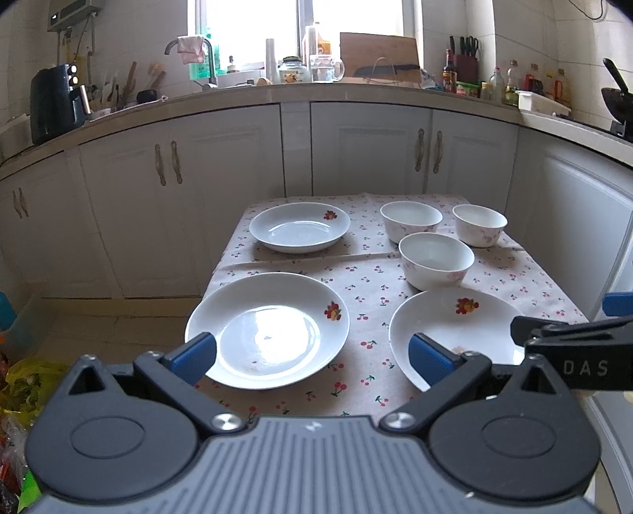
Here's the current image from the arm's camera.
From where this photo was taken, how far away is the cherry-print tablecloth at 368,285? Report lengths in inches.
16.1 inches
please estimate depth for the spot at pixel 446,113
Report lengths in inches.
30.4 inches
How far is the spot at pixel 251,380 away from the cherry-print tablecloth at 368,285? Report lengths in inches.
8.5 inches
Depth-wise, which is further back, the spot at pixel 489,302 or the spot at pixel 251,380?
the spot at pixel 489,302
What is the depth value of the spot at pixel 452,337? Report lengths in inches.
12.1 inches
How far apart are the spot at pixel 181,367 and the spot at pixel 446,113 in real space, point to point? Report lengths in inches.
38.3 inches
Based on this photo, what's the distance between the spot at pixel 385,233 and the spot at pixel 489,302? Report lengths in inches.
10.2 inches
